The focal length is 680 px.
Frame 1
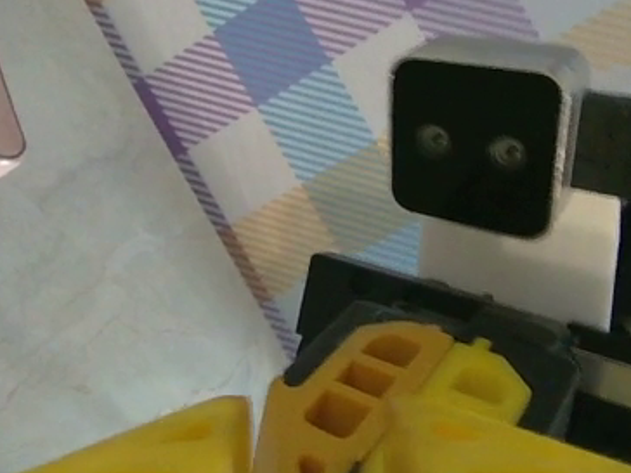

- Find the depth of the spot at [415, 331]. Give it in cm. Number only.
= 15.1
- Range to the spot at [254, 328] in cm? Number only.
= 62.1
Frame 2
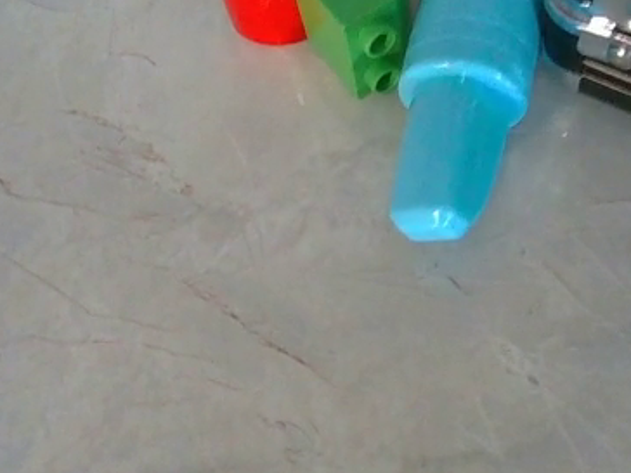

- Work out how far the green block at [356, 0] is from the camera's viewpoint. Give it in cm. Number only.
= 16.7
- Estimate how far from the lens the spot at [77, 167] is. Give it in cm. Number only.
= 20.0
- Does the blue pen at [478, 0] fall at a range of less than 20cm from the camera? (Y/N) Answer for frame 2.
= Y
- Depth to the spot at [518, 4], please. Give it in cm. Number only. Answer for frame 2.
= 15.8
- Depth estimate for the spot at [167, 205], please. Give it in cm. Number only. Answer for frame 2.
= 18.8
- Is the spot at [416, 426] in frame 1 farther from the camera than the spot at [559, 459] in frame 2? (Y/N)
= N
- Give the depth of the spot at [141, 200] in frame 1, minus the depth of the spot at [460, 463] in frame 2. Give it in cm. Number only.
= 40.3
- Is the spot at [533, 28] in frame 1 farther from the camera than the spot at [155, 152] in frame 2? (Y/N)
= Y
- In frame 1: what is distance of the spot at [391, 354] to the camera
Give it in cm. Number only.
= 14.9
